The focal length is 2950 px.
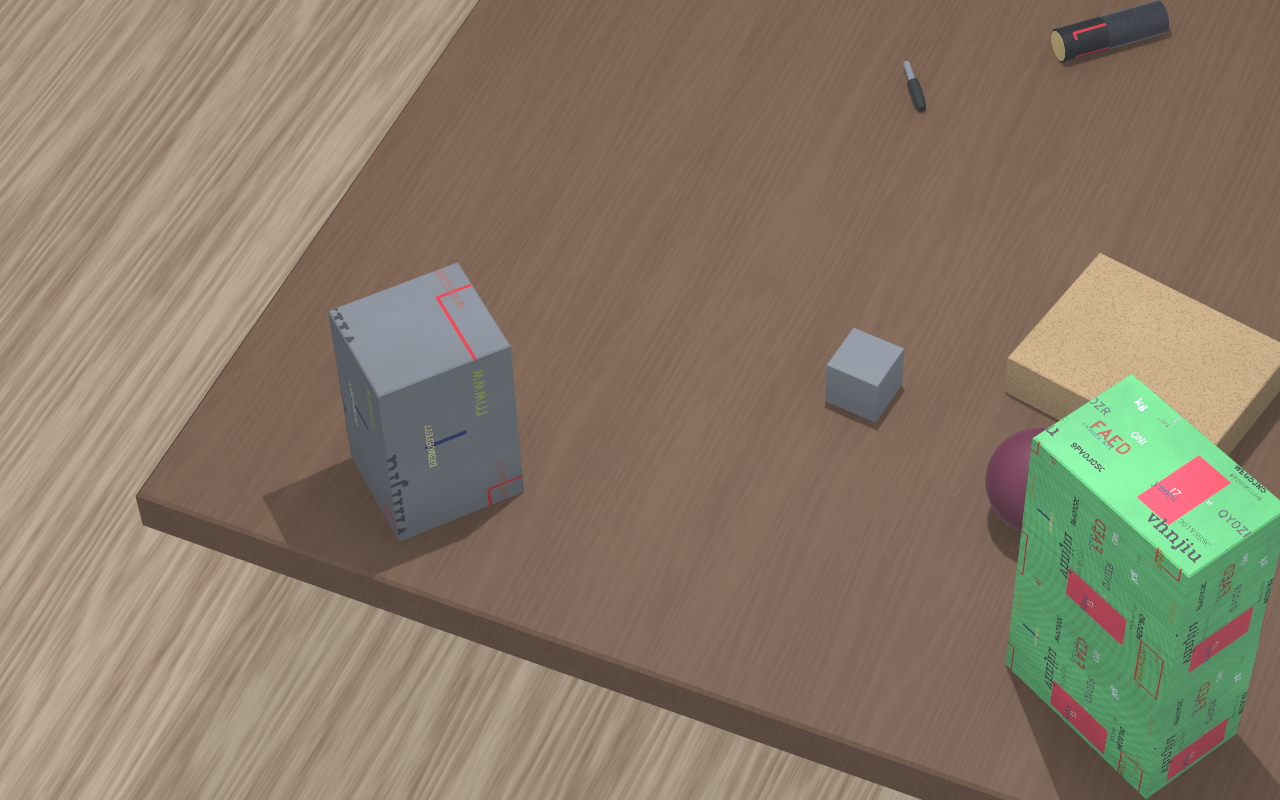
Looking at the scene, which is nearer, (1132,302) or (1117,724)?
(1117,724)

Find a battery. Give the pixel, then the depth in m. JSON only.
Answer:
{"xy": [1109, 31], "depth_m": 1.791}

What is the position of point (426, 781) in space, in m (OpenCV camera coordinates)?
(-0.173, 0.309, 2.389)

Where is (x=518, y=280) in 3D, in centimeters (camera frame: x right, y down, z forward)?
(-7.0, -6.9, 169.7)

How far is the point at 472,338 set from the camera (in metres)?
1.51

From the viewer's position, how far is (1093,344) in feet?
5.30

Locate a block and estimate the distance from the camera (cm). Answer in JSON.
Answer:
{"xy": [864, 374], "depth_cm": 160.3}

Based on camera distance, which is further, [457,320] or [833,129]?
[833,129]

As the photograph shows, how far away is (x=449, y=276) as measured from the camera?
1536 mm

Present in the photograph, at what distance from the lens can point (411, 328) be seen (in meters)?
1.51

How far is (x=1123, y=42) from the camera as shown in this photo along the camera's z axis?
5.900 feet

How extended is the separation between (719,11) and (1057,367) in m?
0.37

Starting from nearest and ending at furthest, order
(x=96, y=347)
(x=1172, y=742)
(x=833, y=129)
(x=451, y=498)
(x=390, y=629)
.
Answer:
(x=1172, y=742) → (x=451, y=498) → (x=833, y=129) → (x=390, y=629) → (x=96, y=347)

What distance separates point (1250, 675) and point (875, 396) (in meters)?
0.27

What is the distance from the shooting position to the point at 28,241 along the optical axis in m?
2.79

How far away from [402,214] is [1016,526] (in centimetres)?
42.3

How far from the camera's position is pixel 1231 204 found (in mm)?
1721

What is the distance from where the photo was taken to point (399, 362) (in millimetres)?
1499

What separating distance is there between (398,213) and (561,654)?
32.6cm
